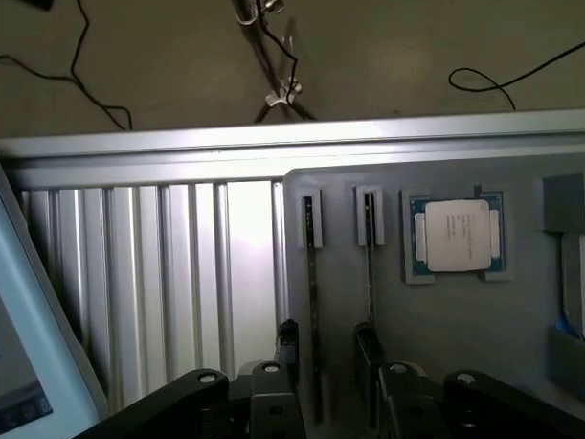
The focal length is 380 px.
Operator: Quick sanity check: the square silver processor chip at (458, 235) more than 0.095 metres out from the camera? True or false?
Robot: True.
Operator: Quick sanity check: point (483, 128) more than 0.12 metres out from the camera? True or false?
Robot: True.
Operator: Quick sanity check: point (438, 48) more than 0.5 metres out from the camera? True or false?
Robot: True.
Operator: Quick sanity check: point (142, 330) more than 0.1 metres out from the camera? True or false?
Robot: True.
